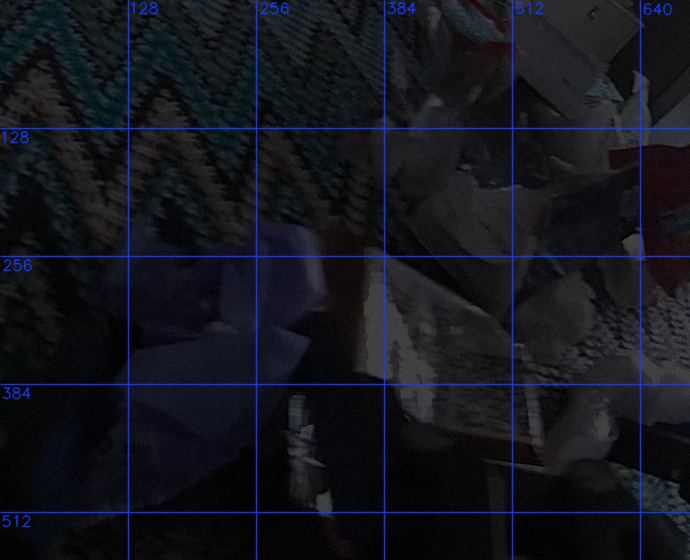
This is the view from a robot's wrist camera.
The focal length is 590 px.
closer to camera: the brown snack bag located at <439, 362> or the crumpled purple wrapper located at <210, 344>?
crumpled purple wrapper
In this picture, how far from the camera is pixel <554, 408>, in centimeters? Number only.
22.9
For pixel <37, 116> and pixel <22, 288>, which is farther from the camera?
pixel <37, 116>
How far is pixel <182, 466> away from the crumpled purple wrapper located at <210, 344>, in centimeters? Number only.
2.4
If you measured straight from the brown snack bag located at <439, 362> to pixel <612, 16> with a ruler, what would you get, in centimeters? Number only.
218.6
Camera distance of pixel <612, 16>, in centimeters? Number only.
185.4
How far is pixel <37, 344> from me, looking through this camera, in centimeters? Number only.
12.1
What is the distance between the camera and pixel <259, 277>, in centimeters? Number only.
12.0
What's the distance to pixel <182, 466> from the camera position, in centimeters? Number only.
10.1
